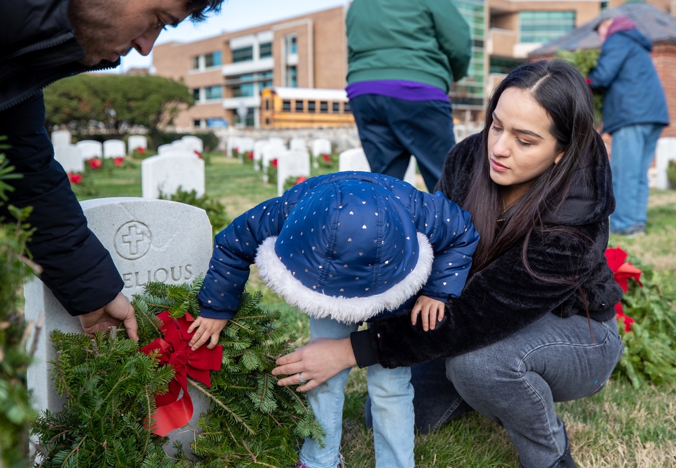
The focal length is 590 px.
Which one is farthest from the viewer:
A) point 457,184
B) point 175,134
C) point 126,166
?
point 175,134

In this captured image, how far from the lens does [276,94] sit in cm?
3247

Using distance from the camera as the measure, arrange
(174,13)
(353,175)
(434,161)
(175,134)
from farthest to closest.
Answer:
(175,134) → (434,161) → (353,175) → (174,13)

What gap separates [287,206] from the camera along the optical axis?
5.93 ft

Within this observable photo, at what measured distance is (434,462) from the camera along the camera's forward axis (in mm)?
2105

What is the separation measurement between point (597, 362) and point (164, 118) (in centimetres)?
2812

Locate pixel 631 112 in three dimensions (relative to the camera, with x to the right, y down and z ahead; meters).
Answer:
(3.06, -1.27, 6.22)

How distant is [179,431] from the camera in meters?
2.02

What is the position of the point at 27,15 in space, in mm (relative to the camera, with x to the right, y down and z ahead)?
(-626, -440, 1198)

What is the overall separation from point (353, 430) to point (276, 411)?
49 centimetres

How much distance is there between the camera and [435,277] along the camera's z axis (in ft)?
6.11

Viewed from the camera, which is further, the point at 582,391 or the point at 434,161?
the point at 434,161

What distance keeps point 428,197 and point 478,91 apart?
144ft

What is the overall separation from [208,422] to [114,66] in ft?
3.76

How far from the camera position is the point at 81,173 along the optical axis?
1060cm

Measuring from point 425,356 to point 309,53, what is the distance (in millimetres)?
47953

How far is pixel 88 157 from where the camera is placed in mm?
14930

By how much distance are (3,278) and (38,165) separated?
2.84 feet

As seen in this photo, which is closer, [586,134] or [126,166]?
[586,134]

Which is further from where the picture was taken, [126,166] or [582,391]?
[126,166]

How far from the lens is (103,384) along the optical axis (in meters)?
1.67

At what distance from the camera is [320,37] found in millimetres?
47594

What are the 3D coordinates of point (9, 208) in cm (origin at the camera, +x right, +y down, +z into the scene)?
(-47, -4, 86)
